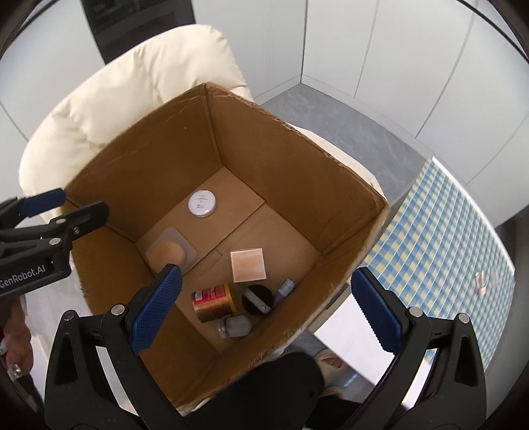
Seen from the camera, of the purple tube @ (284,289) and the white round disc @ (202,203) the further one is the white round disc.
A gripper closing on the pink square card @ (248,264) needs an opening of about 5.2 cm.
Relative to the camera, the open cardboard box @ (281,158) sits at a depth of 25.7 cm.
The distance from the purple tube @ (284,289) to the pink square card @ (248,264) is 7.5 cm.
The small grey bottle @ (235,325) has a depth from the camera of 29.5 cm.
